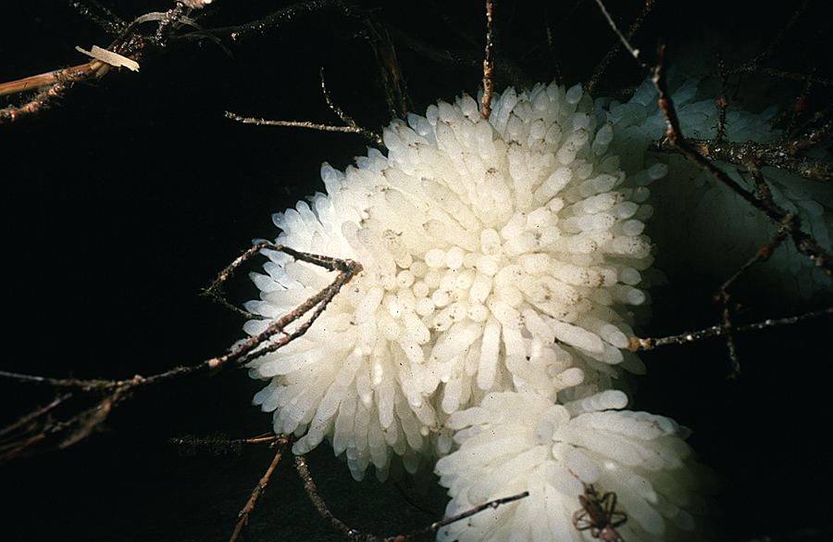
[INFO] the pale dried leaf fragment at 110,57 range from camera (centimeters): 29.5
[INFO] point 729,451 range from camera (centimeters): 28.3
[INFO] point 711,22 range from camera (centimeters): 34.1
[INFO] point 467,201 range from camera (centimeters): 25.3
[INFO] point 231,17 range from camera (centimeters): 32.5
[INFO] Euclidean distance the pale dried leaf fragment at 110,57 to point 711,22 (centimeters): 39.6
